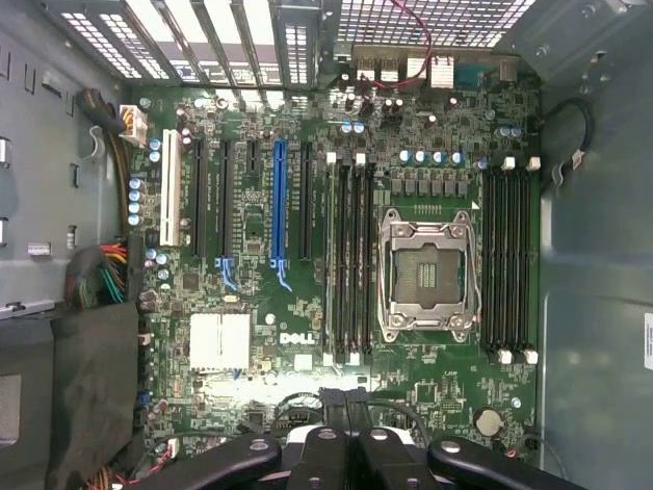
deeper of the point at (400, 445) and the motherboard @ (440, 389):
The motherboard @ (440, 389)
